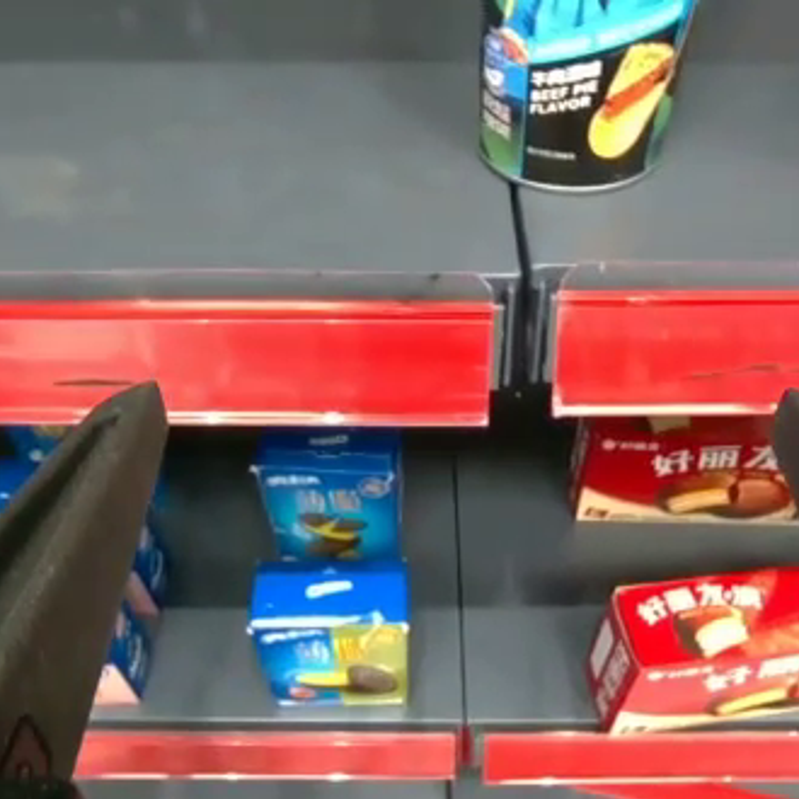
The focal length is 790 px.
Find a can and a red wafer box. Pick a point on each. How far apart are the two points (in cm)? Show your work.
Can: pixel (579, 56), depth ≈ 24.0 cm
Red wafer box: pixel (720, 645), depth ≈ 50.3 cm
Difference in the image plane ≈ 28.7 cm
Depth difference = 50.3 − 24.0 = 26.3 cm
Total distance = √(difference in the image plane² + depth difference²) = √(28.7² + 26.3²) = 38.9 cm
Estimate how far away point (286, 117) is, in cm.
31.0
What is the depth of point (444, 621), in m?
0.64
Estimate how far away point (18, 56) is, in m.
0.34
